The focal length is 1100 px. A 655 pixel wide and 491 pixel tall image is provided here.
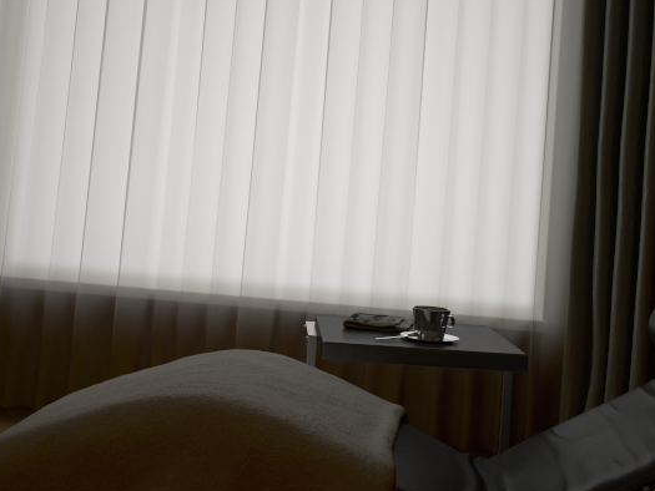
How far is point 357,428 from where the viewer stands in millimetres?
2144

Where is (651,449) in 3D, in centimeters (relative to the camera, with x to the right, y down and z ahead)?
(57, 36, 198)

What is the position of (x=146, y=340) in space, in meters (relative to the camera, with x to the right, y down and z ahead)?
(-0.63, 0.33, 3.90)

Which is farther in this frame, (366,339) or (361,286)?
(361,286)

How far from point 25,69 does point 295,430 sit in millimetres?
2338

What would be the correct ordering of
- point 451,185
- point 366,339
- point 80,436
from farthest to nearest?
point 451,185 > point 366,339 > point 80,436

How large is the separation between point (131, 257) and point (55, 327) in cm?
36

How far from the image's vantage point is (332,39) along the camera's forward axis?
12.2ft

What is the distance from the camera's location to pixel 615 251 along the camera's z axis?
11.3ft

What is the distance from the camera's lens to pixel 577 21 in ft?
12.0

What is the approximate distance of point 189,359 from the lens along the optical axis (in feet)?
8.10

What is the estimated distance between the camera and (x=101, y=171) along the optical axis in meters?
3.84

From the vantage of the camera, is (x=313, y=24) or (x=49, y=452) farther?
(x=313, y=24)

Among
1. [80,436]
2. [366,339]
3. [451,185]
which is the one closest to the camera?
[80,436]

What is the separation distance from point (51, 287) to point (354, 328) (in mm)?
1387

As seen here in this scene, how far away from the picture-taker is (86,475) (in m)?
1.98

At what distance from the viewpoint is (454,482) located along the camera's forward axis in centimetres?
219

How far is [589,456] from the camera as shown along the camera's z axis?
2.13m

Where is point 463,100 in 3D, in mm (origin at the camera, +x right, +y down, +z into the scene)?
(463, -494, 3714)

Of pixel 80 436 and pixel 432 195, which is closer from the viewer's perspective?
pixel 80 436

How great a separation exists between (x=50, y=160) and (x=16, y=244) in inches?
12.4

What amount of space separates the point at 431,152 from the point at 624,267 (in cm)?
76

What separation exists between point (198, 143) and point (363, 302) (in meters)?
0.78
